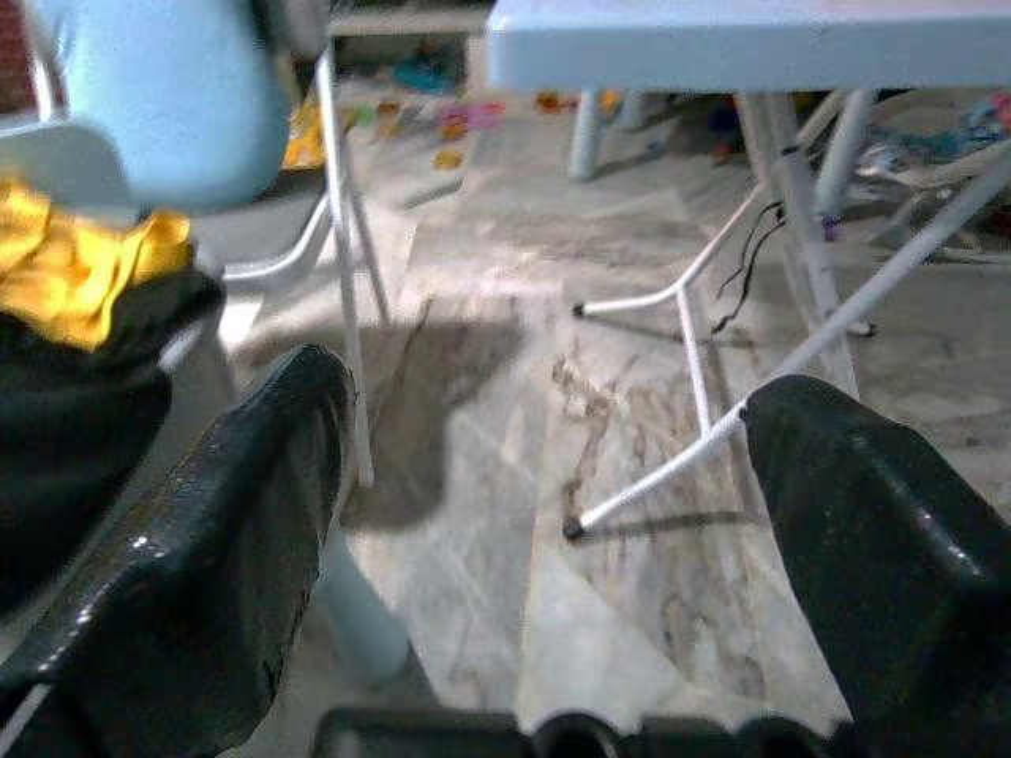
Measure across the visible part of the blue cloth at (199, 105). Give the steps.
Actual span ~ 31.0 cm
Endpoints: (68, 105), (288, 105)
Span in the image = 288 - 68 = 220 px
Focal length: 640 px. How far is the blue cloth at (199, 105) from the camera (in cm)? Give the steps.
Depth = focal length * actual span / span in the image = 640 * 31.0 / 220 = 90.2 cm
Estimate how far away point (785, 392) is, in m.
0.095
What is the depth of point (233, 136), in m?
0.913
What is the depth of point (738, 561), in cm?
97.3
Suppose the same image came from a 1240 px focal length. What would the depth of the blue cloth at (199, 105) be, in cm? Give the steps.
Depth = focal length * actual span / span in the image = 1240 * 31.0 / 220 = 174.7 cm
